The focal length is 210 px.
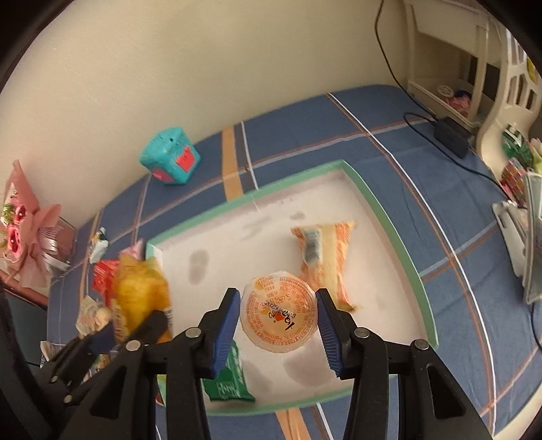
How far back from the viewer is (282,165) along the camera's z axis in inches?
11.23

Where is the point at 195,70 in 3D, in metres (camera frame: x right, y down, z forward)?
(-0.155, -0.327, 0.286)

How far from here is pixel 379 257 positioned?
0.650ft

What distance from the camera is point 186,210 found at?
11.90 inches

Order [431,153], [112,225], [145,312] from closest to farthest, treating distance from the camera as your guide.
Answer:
[145,312] < [431,153] < [112,225]

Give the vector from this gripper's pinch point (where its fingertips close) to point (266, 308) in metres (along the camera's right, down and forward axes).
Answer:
(-0.006, 0.004, -0.015)

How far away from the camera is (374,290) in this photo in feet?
0.61

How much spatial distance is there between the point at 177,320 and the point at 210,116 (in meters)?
0.40

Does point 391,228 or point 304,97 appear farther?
point 304,97

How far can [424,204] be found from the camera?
207mm

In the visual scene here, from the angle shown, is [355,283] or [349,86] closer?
[355,283]

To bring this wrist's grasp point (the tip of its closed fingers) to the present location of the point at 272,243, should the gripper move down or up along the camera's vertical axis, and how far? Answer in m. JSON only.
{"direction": "up", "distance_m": 0.030}

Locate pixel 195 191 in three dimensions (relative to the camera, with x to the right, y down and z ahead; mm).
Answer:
(-128, -76, 316)

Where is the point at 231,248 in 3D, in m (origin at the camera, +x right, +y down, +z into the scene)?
(-0.053, 0.013, 0.251)

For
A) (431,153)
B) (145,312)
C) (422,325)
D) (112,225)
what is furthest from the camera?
(112,225)

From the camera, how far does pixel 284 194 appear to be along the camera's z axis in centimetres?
25.6

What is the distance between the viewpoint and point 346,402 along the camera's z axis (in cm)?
14.5

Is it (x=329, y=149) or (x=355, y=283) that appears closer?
(x=355, y=283)

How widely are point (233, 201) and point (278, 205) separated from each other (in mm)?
57

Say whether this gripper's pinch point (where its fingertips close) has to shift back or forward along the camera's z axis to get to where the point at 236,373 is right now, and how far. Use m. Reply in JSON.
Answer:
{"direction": "forward", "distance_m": 0.039}

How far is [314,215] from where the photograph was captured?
24.1 centimetres

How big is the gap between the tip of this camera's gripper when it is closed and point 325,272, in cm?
5.4

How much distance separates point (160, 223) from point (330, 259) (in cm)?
28.0

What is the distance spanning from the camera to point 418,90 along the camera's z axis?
1.056 feet

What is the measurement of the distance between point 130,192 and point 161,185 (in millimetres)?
120

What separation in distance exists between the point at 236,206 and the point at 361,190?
15.3 cm

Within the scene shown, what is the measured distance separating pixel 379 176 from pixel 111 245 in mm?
493
